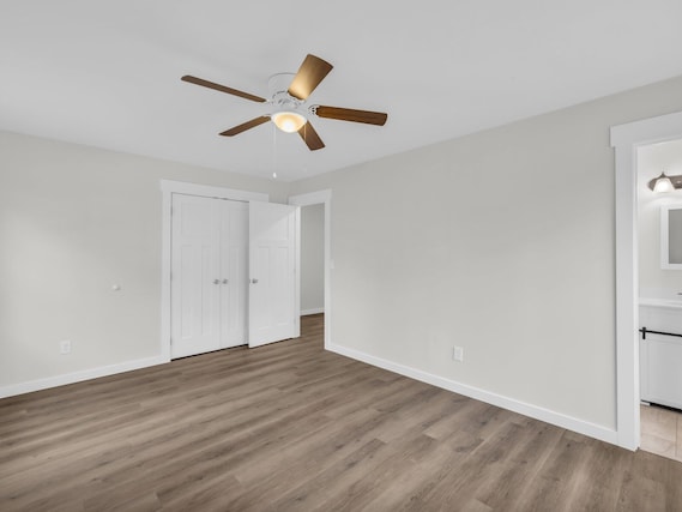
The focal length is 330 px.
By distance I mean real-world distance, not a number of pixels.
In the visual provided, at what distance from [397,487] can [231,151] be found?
345 centimetres

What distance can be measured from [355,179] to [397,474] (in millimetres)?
3206

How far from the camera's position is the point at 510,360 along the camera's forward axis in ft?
9.38

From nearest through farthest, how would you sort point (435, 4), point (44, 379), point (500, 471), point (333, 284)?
point (435, 4) < point (500, 471) < point (44, 379) < point (333, 284)

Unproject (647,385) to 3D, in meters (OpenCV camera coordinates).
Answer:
(2.66, 1.12, 2.85)

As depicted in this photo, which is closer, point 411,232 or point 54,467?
point 54,467

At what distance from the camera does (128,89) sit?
2328 millimetres

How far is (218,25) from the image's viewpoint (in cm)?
168

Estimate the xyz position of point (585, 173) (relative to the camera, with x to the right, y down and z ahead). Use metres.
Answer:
(1.82, -0.61, 2.44)

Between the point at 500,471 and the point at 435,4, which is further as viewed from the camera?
the point at 500,471

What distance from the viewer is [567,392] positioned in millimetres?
2542

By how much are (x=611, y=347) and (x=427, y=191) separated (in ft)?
6.65

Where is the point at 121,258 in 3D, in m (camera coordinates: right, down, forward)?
(-2.45, 0.03, 3.75)

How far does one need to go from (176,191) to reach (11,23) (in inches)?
98.8

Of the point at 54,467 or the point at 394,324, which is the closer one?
the point at 54,467

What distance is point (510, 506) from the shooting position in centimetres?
176

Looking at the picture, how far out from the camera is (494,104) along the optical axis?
2.52 metres

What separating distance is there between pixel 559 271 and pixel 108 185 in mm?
4482

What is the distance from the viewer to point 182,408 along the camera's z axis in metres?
2.89

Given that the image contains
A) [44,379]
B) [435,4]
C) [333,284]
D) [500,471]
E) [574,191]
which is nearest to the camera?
[435,4]

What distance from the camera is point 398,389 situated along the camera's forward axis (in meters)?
3.31

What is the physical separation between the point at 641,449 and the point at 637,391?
1.31 ft

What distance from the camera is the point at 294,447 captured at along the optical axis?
2309mm
